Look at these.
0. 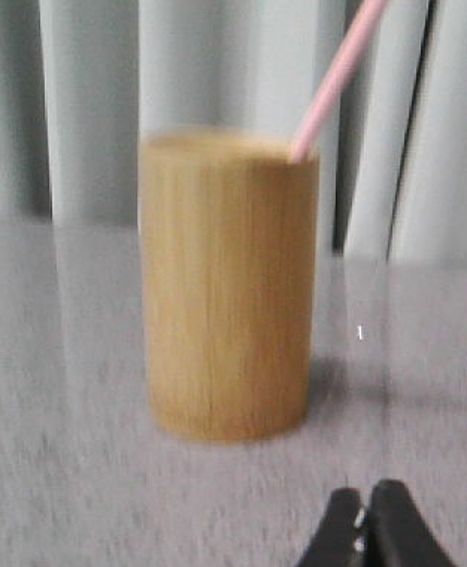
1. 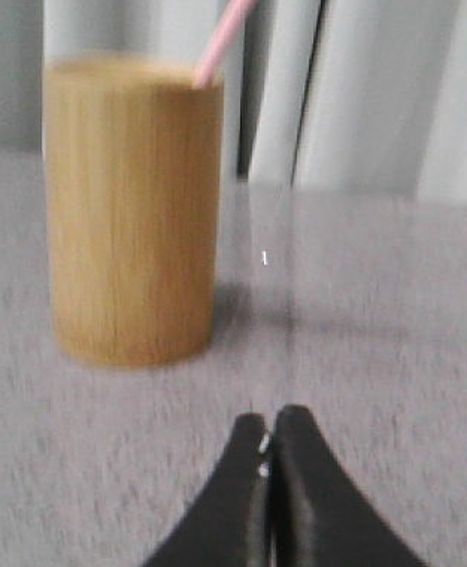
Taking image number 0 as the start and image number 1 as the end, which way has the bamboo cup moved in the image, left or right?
left
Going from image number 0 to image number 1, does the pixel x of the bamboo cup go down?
yes
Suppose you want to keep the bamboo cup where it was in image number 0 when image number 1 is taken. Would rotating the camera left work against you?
no
